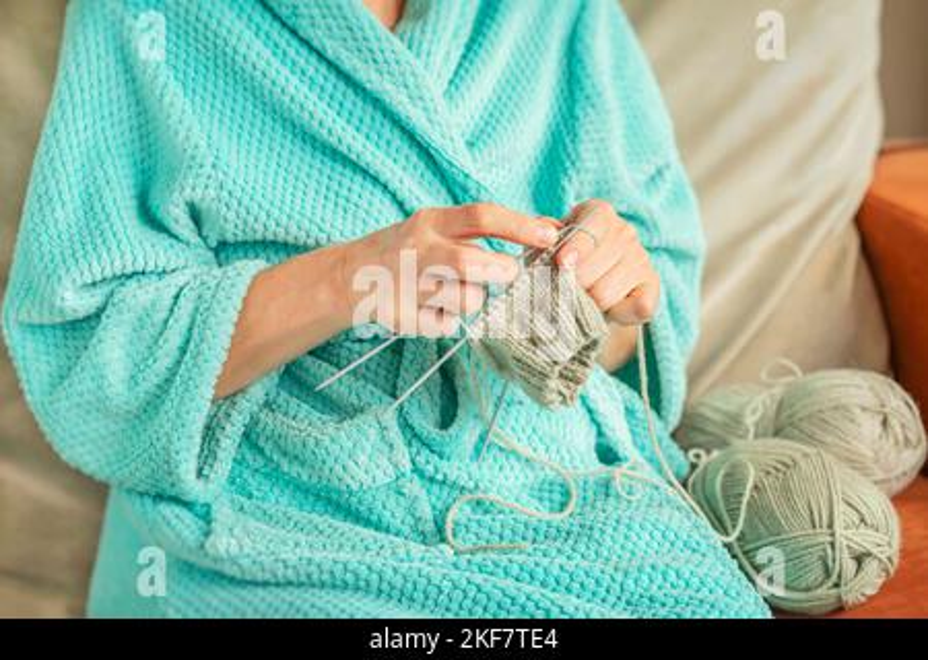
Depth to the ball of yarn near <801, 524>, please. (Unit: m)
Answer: 1.275 meters
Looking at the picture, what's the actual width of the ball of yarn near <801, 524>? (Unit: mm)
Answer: 96 millimeters
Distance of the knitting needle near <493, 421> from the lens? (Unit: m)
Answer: 1.204 meters
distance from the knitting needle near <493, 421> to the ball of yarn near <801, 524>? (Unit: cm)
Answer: 22.1 centimeters
